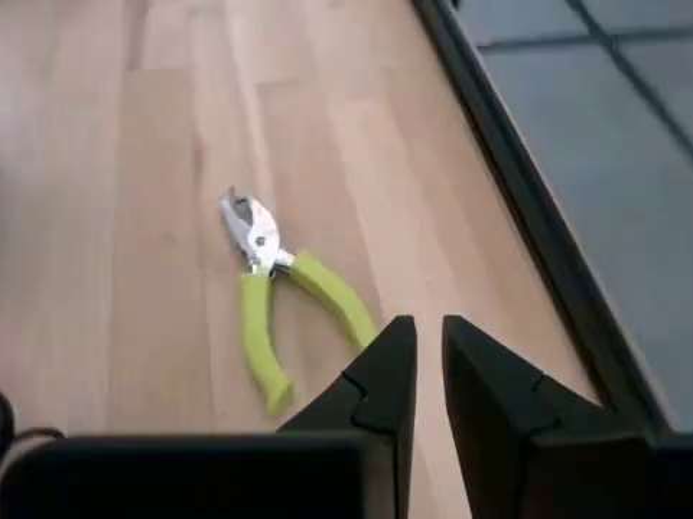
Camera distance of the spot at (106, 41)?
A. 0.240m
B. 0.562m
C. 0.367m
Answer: C.
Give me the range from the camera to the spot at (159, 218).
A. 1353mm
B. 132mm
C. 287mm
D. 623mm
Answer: C.
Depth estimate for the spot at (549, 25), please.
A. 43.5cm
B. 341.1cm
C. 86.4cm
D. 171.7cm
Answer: D.
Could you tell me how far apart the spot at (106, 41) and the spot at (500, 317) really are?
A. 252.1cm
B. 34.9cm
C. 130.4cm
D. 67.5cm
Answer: B.
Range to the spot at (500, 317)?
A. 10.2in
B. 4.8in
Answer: A.
